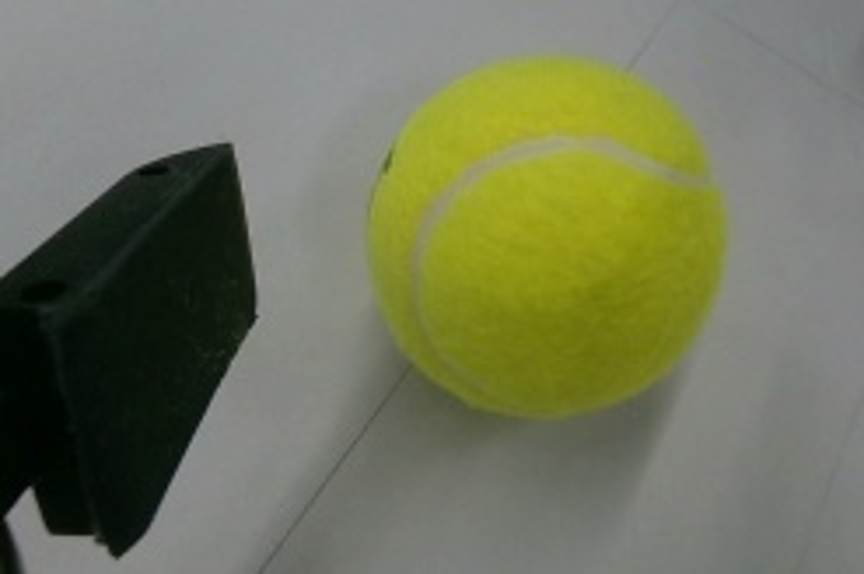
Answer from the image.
(1) The tennis ball at pixel (543, 232) — how wide is it in reality? Use centimeters.
Solution: Approximately 6.1 cm.
(2) i need the depth for the tennis ball at pixel (543, 232)
Use centimeters.
Solution: Approximately 11.2 cm.
